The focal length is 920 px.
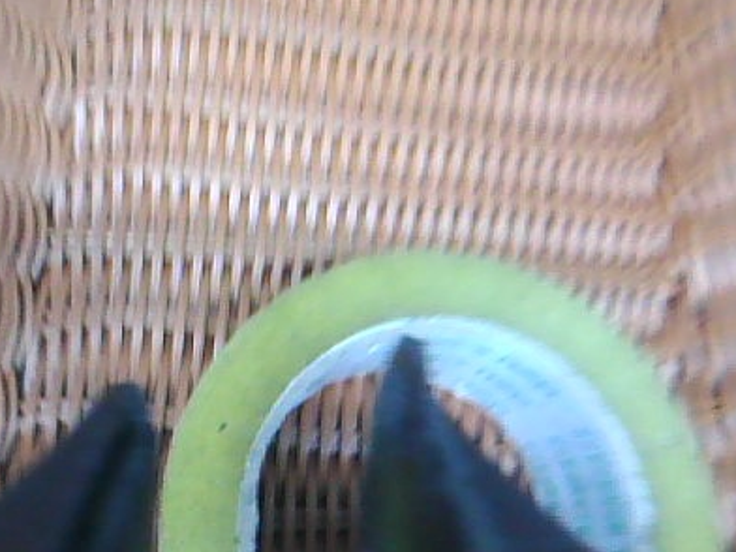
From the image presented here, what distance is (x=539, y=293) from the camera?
19.9 centimetres

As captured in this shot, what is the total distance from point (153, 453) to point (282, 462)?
0.397 feet

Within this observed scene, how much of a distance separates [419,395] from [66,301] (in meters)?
0.142

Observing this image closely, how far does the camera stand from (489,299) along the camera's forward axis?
196 mm

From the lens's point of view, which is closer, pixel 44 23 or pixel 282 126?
pixel 44 23

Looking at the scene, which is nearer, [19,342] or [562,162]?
[19,342]

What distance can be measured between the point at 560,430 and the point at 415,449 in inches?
4.21

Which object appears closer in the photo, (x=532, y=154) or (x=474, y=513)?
(x=474, y=513)

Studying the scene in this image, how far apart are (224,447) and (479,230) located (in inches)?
4.34

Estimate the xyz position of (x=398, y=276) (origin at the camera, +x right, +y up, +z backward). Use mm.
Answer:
(6, 0, -193)

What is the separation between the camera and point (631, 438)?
195 millimetres

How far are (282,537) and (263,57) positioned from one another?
13.1cm

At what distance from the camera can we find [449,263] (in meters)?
0.197

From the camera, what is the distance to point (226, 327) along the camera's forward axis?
23.6 cm

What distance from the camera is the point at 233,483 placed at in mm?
176

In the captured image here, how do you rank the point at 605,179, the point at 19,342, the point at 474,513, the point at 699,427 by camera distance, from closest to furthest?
the point at 474,513 → the point at 19,342 → the point at 699,427 → the point at 605,179

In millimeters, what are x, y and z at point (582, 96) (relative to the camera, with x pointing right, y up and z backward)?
(62, 52, -276)

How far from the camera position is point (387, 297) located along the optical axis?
0.628ft

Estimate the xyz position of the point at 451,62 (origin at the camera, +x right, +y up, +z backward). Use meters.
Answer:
(0.024, 0.062, -0.270)

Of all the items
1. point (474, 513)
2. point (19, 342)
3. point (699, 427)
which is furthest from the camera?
point (699, 427)

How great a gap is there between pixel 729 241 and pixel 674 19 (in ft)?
0.234

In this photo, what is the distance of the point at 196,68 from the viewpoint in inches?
9.96

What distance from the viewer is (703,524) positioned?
0.193 m
